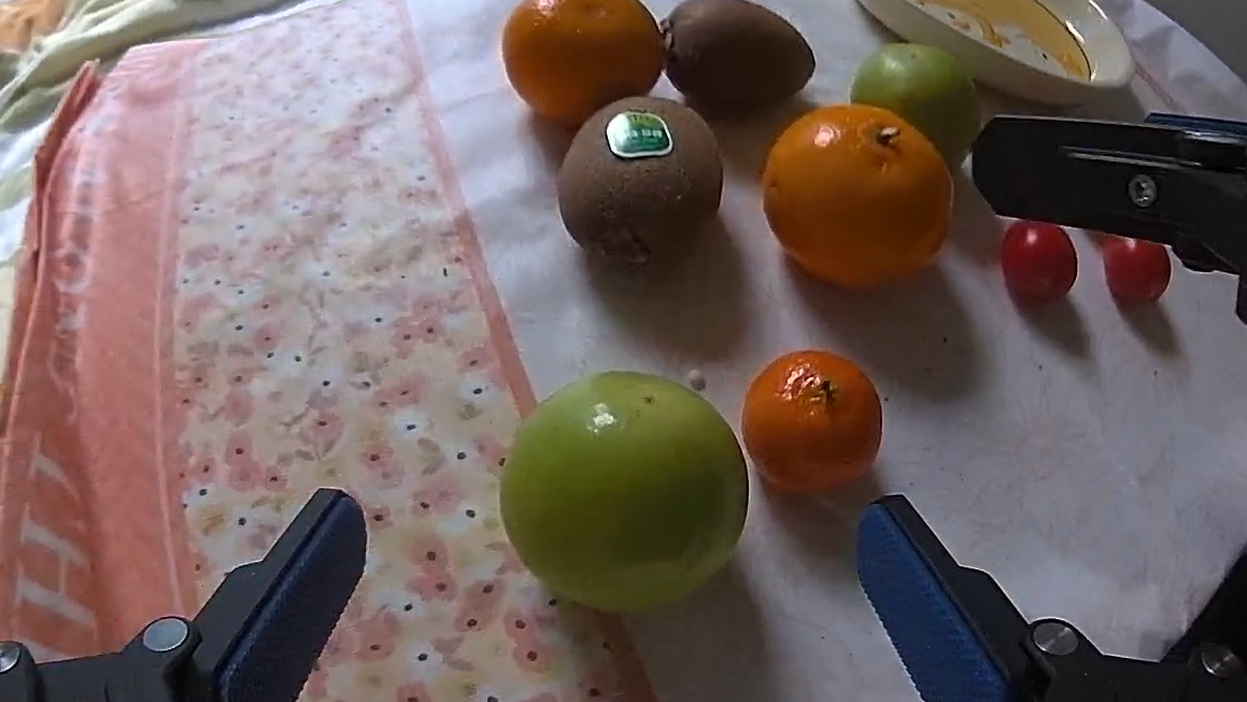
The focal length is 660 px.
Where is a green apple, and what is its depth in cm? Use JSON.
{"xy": [622, 489], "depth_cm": 12.0}
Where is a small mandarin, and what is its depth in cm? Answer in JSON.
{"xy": [811, 419], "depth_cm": 14.9}
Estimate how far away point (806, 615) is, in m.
0.149
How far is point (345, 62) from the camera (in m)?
0.254
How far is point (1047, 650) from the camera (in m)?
0.063
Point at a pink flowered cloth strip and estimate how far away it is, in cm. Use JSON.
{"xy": [359, 413], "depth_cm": 17.2}
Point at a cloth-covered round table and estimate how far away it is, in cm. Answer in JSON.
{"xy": [1100, 521], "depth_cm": 16.2}
